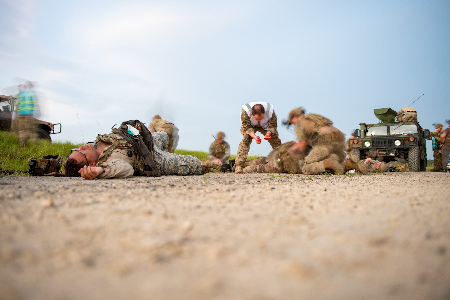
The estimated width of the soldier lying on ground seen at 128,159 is 52 cm.
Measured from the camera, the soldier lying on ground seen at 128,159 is 332 cm away.
